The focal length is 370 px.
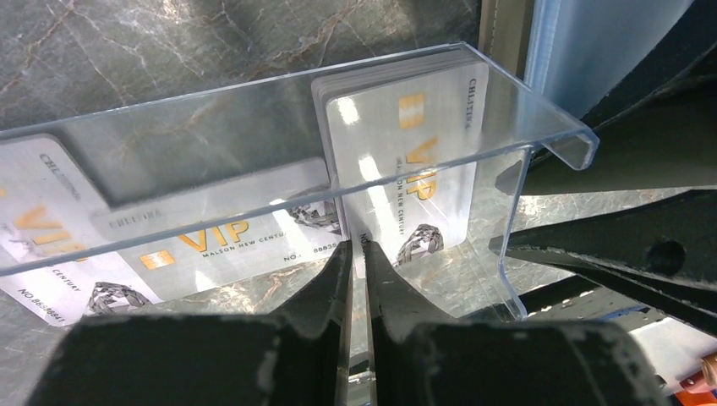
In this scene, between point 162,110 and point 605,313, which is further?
point 605,313

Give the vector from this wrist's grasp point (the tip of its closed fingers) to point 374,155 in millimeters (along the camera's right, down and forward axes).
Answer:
(6, -35, -23)

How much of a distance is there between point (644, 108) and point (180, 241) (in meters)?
0.163

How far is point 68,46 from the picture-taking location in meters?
0.100

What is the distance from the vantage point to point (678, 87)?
3.46 inches

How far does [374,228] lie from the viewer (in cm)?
14.7

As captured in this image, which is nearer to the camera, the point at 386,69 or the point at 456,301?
the point at 386,69

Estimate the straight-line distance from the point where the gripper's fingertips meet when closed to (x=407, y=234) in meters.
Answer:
0.022

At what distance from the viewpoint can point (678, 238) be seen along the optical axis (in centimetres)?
7.7

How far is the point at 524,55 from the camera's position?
0.135 meters

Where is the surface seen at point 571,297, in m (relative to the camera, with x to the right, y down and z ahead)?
(0.162, 0.072, 0.285)

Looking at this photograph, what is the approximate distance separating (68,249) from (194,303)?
0.206 feet

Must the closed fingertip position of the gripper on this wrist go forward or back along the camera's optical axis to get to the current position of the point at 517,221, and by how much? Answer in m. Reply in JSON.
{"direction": "forward", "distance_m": 0.052}

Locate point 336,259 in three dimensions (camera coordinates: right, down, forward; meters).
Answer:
(-0.010, 0.018, 0.122)

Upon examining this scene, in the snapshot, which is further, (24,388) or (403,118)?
(24,388)

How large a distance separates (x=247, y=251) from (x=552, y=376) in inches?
5.81

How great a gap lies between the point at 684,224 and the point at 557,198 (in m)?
0.127

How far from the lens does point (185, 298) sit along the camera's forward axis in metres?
0.176

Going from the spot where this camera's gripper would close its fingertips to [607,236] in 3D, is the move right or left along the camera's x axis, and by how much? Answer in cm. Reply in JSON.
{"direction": "right", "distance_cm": 6.6}

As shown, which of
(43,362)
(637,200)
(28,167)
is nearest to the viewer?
(28,167)

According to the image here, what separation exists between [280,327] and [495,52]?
5.12 inches

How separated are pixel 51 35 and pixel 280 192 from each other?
7.9 cm

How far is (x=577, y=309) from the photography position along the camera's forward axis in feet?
0.986

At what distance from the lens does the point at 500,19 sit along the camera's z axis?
4.87 inches

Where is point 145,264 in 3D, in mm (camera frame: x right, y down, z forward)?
(-91, 25, 152)

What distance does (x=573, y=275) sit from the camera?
0.263 meters

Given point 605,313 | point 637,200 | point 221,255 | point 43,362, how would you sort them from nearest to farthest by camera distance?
point 221,255 → point 43,362 → point 637,200 → point 605,313
